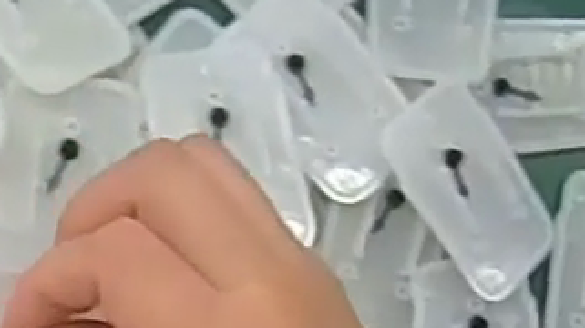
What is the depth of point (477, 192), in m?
0.400
